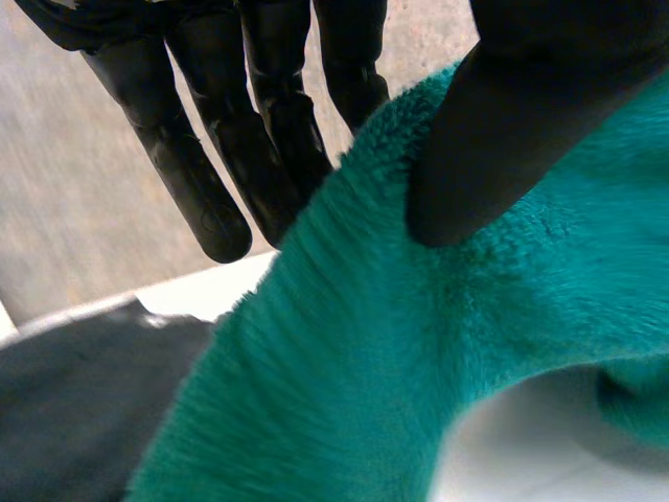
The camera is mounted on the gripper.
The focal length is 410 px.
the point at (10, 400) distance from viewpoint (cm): 31.1
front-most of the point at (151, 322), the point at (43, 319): point at (151, 322)
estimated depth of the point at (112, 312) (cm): 45.1
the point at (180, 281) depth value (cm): 65.9
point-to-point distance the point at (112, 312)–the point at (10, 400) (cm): 14.7
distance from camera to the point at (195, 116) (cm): 61.4
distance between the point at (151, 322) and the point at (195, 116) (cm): 33.1
